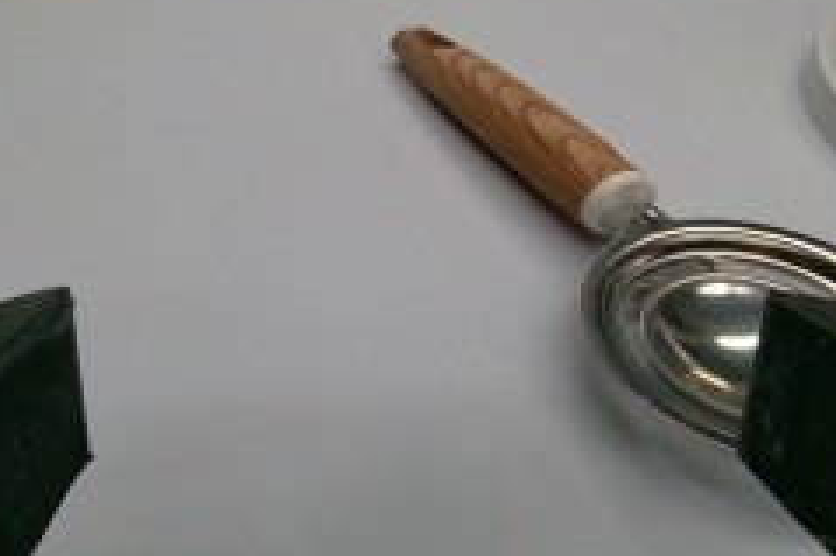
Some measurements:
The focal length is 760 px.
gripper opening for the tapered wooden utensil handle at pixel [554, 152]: 0.020 metres
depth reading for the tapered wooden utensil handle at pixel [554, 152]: 0.197 metres
